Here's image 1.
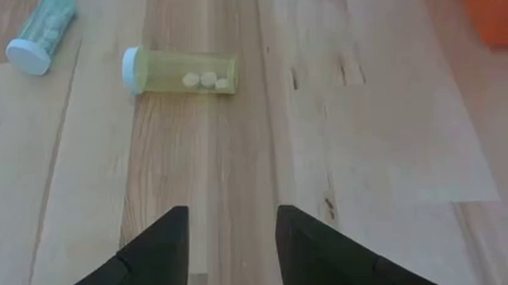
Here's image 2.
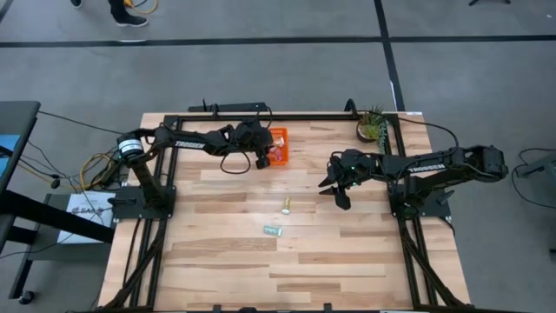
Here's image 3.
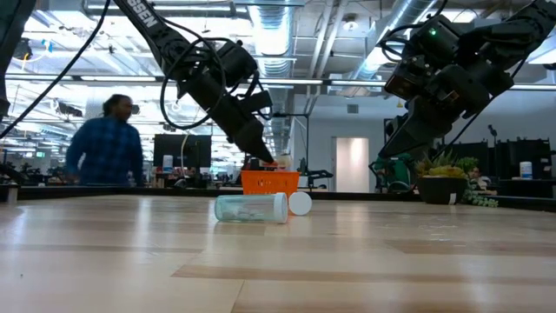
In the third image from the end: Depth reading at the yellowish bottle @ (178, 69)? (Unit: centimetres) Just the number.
23.8
